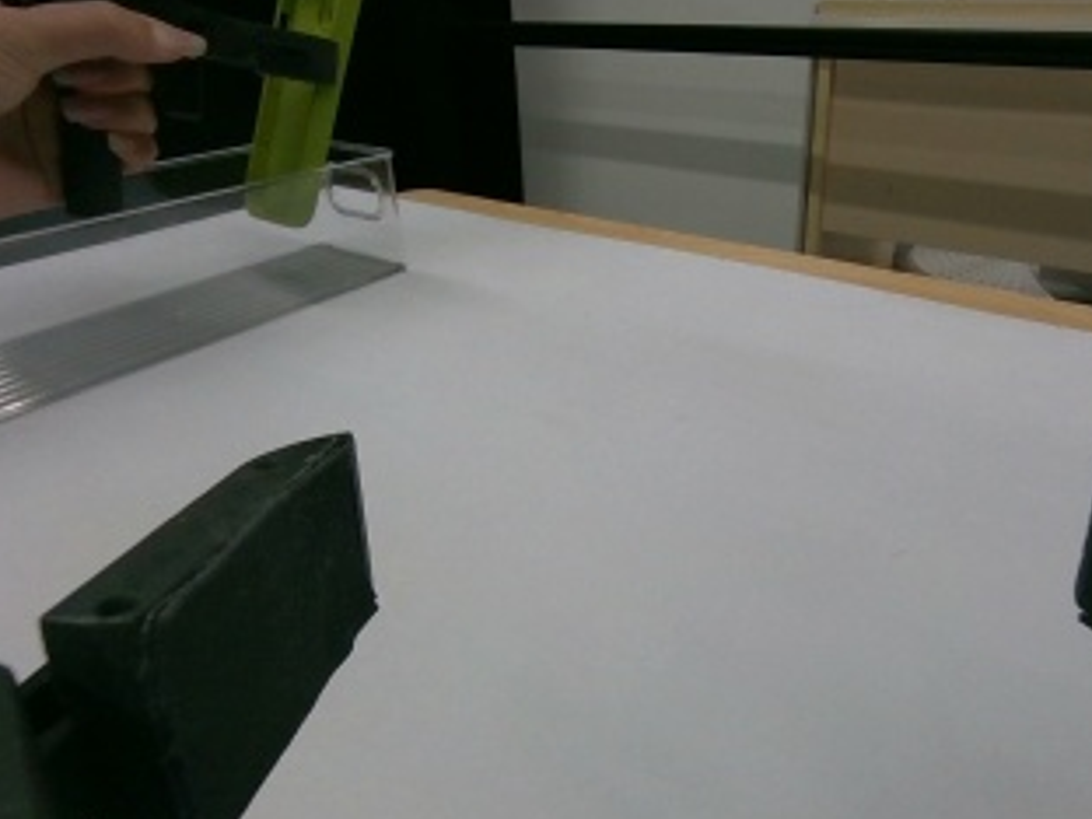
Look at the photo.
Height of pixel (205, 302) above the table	2.2 cm
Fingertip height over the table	9.9 cm
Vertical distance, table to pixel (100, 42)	14.3 cm
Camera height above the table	16.0 cm
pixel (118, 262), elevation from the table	5.3 cm
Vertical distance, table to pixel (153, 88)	12.1 cm
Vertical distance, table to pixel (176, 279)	3.8 cm
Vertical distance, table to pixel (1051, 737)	0.0 cm
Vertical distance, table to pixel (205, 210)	6.7 cm
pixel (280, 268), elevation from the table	2.8 cm
